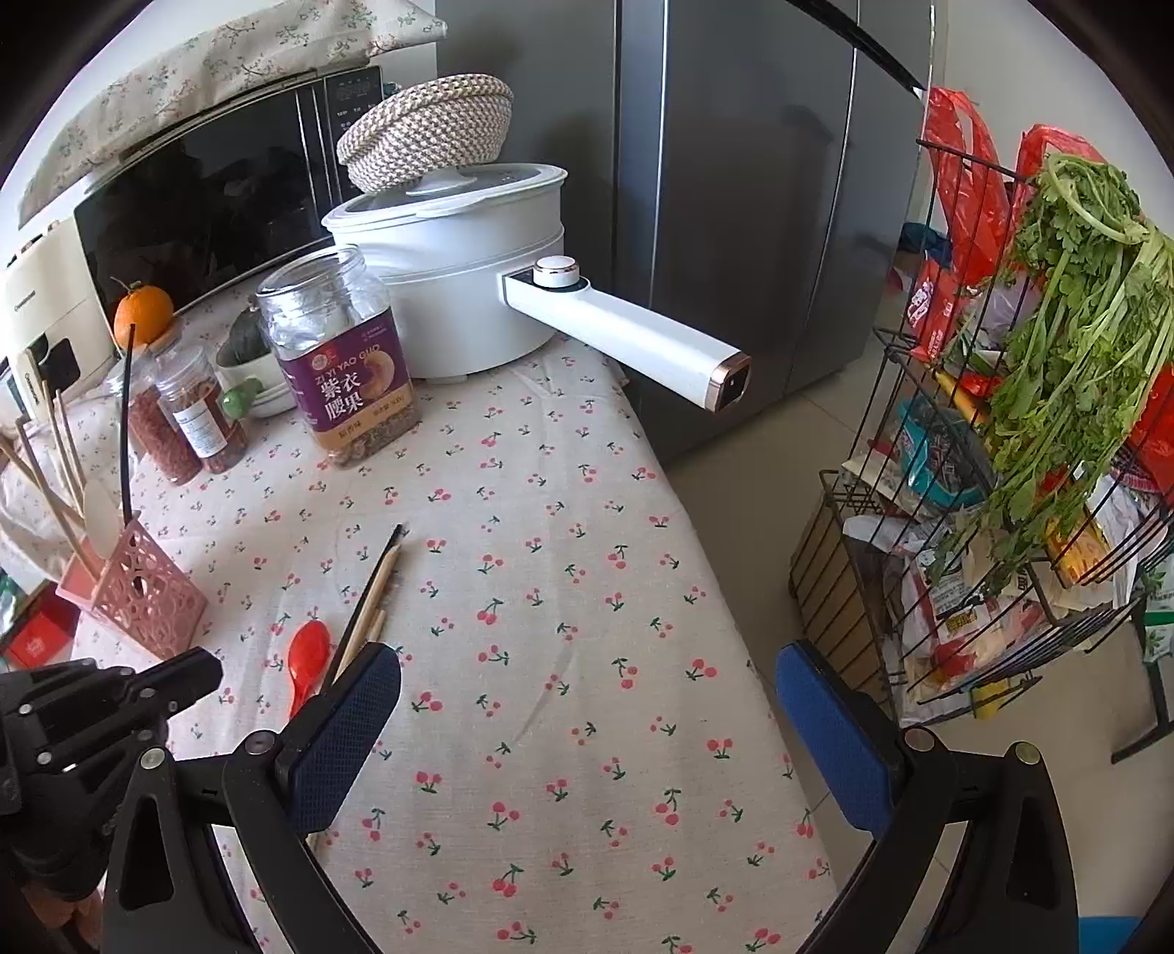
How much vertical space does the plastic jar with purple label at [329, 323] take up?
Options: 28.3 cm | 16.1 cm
16.1 cm
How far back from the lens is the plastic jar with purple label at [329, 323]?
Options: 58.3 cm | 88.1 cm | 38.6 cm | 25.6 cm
25.6 cm
